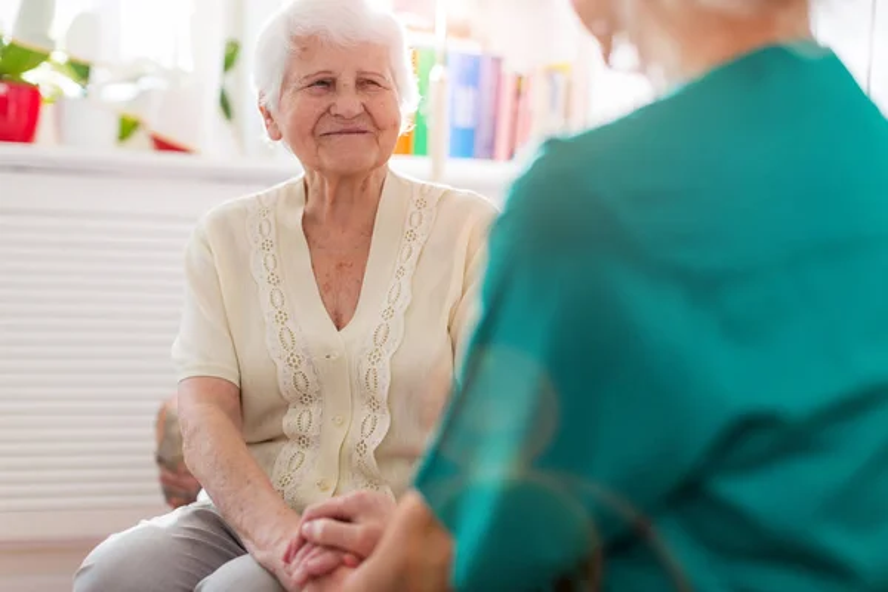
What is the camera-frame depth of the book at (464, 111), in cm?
262.3
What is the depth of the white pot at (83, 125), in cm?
239.8
